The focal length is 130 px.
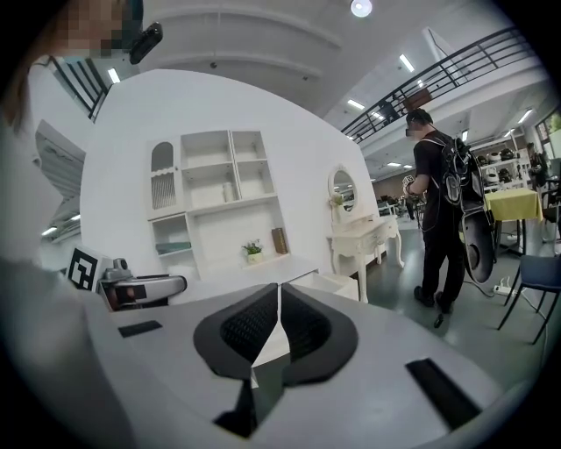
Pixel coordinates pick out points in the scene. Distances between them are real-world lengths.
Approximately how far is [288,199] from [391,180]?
686.2cm

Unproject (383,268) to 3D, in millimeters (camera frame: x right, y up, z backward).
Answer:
(1554, -721, -1646)

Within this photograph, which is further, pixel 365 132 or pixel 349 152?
pixel 365 132

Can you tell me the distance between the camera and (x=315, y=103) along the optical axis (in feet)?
13.194

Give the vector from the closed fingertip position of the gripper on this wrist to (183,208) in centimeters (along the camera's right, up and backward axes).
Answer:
(-65.2, 14.0, -67.6)

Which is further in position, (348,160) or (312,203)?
(348,160)

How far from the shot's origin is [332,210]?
1.559 m

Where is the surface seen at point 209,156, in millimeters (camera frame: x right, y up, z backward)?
(-678, 613, -1096)

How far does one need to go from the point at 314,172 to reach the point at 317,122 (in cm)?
91.1

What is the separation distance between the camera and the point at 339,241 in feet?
4.449

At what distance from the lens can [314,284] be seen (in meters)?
0.740

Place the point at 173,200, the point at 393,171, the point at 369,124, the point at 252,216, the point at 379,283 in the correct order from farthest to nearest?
1. the point at 393,171
2. the point at 369,124
3. the point at 379,283
4. the point at 252,216
5. the point at 173,200

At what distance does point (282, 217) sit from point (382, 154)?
4.894 m

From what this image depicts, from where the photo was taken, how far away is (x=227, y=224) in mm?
1113

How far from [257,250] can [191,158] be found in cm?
104.1

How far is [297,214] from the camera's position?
1.362 metres

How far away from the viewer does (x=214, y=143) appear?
1.049 metres

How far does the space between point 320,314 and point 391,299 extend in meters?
1.664

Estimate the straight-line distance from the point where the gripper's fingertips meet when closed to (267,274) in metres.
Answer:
0.743

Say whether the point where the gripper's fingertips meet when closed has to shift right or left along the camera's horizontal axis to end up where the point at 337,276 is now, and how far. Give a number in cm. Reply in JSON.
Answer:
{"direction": "right", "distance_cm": 54.3}

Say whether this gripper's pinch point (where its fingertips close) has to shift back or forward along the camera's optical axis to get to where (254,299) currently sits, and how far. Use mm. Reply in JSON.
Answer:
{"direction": "back", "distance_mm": 24}

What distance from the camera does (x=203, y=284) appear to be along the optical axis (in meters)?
0.771

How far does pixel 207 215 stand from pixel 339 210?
1.398 metres

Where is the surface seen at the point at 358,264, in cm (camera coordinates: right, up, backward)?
(75.4, -41.7, -113.6)

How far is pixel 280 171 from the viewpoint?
1327 mm

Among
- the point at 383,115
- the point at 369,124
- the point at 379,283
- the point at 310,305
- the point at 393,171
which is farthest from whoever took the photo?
the point at 393,171

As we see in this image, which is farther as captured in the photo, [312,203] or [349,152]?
[349,152]
